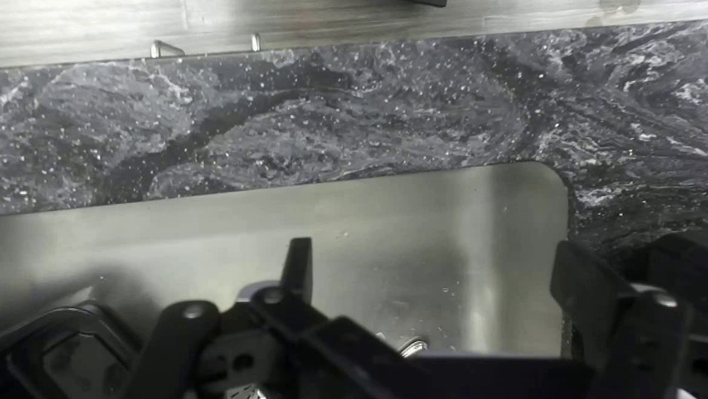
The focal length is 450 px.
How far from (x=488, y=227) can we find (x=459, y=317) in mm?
114

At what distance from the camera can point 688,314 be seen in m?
0.112

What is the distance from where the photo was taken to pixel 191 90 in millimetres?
265

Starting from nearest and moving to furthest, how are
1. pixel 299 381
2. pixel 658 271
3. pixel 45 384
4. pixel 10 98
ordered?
pixel 299 381 → pixel 10 98 → pixel 658 271 → pixel 45 384

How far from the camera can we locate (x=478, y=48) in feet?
0.935

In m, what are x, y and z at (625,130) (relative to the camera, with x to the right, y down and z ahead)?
(0.191, -0.049, 0.314)

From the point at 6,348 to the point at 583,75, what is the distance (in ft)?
1.764

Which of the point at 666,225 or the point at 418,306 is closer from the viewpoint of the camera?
the point at 666,225

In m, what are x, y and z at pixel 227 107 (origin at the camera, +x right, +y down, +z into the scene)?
(-0.077, -0.056, 0.270)

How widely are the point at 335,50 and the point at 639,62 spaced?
0.208 metres

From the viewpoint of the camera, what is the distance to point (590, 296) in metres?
0.137

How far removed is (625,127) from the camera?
0.314m

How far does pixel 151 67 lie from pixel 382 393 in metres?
0.246

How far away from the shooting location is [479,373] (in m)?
0.091

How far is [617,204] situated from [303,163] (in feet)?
0.760

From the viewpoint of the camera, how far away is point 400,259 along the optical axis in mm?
475

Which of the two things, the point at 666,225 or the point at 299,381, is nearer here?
the point at 299,381

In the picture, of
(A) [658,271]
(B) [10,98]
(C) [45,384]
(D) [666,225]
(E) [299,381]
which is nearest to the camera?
(E) [299,381]

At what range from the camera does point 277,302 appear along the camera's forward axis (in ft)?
0.369

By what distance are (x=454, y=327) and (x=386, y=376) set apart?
45.0 centimetres

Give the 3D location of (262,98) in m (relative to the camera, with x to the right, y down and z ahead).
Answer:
(-0.056, -0.062, 0.272)

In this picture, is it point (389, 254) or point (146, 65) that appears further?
point (389, 254)

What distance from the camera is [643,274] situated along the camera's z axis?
340mm
